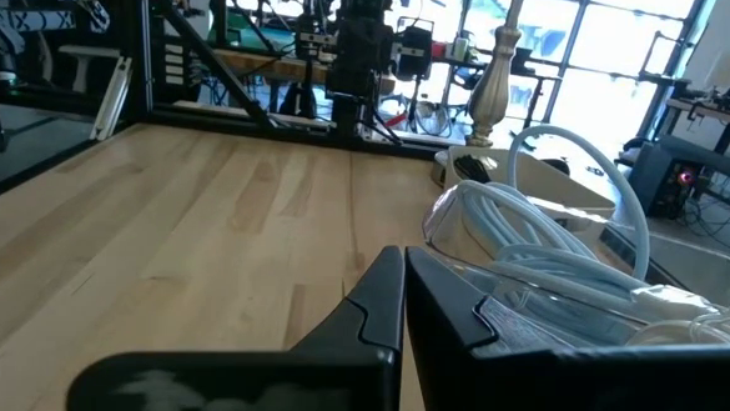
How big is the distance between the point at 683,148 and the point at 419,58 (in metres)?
3.452

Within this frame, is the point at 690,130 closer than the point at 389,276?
No

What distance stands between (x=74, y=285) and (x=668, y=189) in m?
3.811

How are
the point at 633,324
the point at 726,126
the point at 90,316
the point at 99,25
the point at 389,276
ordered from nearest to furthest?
1. the point at 389,276
2. the point at 633,324
3. the point at 90,316
4. the point at 99,25
5. the point at 726,126

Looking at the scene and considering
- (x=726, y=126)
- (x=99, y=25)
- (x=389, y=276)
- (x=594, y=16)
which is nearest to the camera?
(x=389, y=276)

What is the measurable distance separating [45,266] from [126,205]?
121 mm

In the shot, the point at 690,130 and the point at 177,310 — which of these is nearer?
the point at 177,310

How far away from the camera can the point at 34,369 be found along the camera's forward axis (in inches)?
10.02

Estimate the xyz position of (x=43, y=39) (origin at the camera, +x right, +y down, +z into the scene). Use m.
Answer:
(-0.587, -0.303, 0.741)

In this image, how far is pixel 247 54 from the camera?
1.692m

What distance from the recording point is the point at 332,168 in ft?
2.142

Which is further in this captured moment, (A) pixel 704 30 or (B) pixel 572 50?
(B) pixel 572 50

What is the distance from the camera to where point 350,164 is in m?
0.678

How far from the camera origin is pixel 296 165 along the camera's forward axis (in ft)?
2.081

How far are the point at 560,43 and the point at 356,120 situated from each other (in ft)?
14.041

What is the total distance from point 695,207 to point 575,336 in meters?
3.865

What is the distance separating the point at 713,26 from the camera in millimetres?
3374

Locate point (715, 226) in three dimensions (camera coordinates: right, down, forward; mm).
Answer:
(2669, 161, 3006)

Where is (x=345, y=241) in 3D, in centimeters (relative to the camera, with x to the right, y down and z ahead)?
(-2.2, 3.9, 45.1)

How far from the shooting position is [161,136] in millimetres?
658

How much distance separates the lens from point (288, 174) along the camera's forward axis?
598mm

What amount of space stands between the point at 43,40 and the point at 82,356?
2.423 ft

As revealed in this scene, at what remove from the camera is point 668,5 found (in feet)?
12.213
